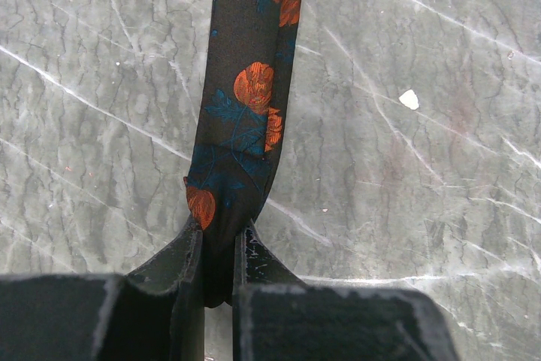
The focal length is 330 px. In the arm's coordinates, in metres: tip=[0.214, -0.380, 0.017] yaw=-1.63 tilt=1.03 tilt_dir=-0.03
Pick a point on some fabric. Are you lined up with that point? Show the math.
Fabric: pixel (228, 180)
Where the gripper would land if lowered vertically: (227, 221)
Error right in the picture ≈ 0.001 m
Error up in the picture ≈ 0.018 m
Picture right, in the arm's axes = (cos(yaw), sin(yaw)) = (cos(-1.63), sin(-1.63)) = (-0.059, -0.998)
Picture up, in the arm's axes = (-sin(yaw), cos(yaw)) = (0.998, -0.059)
Move = error right × picture right + error up × picture up = 0.001 × (-0.059, -0.998) + 0.018 × (0.998, -0.059) = (0.018, -0.002) m
Target = tip + move = (0.214, -0.380) + (0.018, -0.002) = (0.232, -0.382) m
Distance to move = √(0.018² + (-0.002)²) = 0.018 m
Lined up (within 0.02 m)? 0.018 < 0.02, so yes
